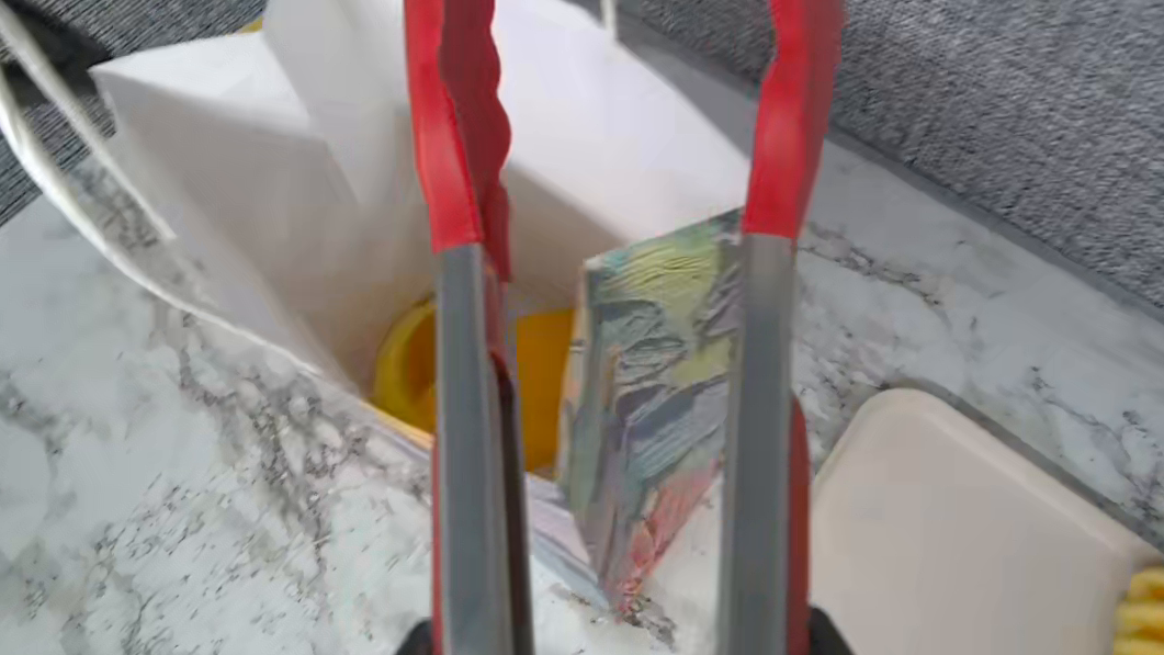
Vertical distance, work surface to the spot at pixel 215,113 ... 0.25 m
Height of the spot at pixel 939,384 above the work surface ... 0.00 m
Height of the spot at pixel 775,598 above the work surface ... 0.35 m
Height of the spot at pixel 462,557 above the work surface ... 0.35 m
